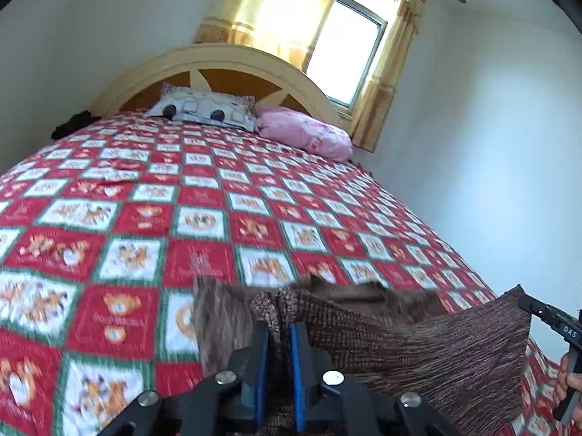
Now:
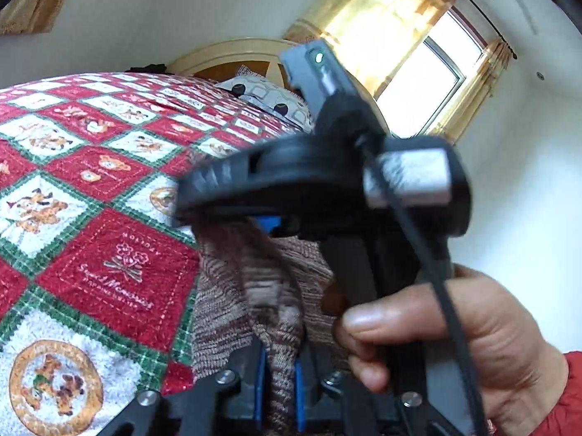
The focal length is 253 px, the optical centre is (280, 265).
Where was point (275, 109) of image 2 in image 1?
[212, 118]
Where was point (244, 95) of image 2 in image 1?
[177, 114]
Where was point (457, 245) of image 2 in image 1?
[424, 184]
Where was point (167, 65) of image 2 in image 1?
[91, 109]
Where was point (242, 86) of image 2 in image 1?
[172, 107]
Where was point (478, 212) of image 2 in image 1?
[435, 147]
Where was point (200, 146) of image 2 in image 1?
[178, 229]
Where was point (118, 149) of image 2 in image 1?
[113, 279]
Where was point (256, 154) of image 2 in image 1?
moved
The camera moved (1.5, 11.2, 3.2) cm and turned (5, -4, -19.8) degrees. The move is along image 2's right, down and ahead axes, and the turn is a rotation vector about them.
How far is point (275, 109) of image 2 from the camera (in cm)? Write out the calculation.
Match in image 1: (212, 118)
Lens distortion: too large to triangulate
Depth ≈ 120.7 cm
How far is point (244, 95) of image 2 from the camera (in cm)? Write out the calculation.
Match in image 1: (177, 114)
Lens distortion: too large to triangulate
Depth ≈ 116.1 cm
